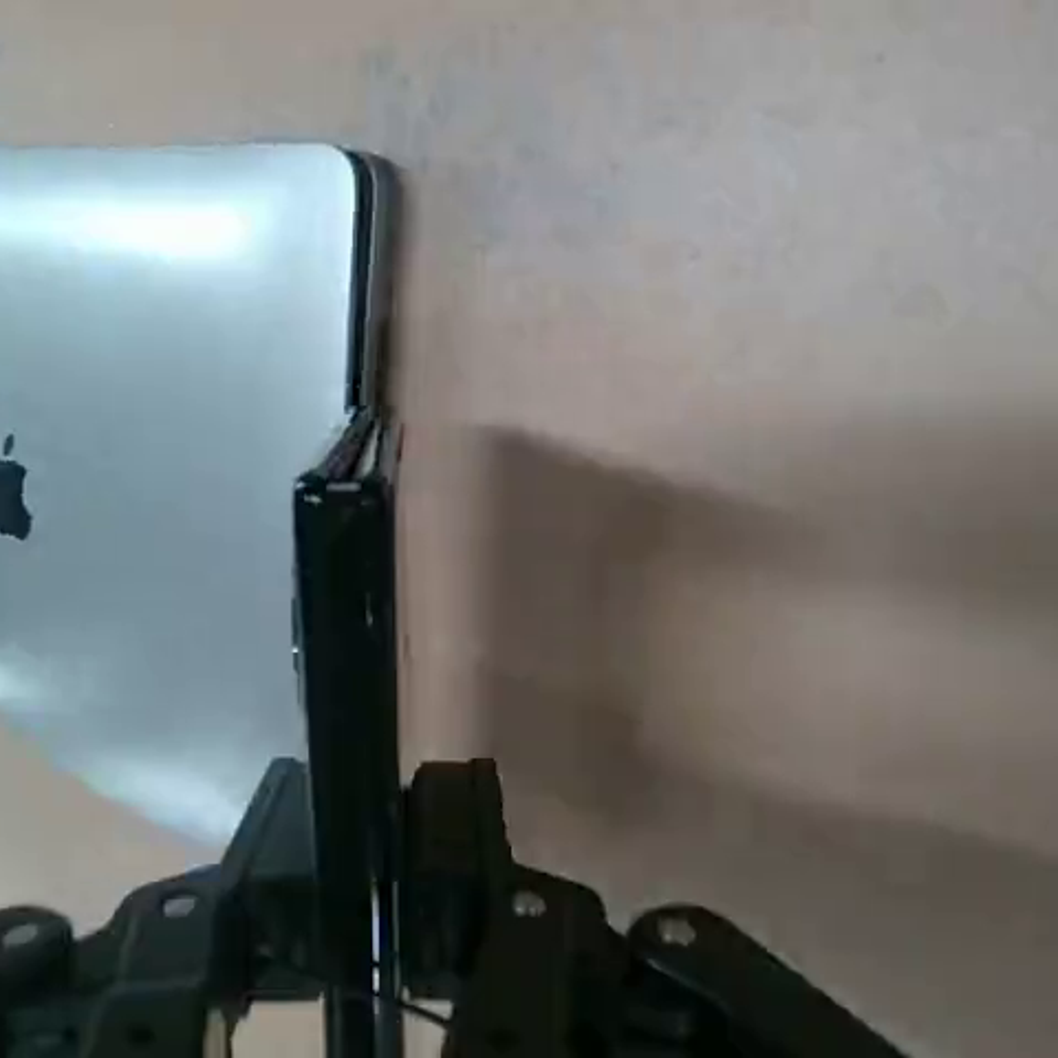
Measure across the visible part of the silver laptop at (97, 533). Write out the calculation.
Actual span ≈ 20.6 cm
Endpoints: (91, 151), (102, 790)
Apparent span = √((102 − 91)² + (790 − 151)²) = 639 px
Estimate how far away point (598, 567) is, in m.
0.182
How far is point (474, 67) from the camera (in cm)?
17.6
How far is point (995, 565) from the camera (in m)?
0.140
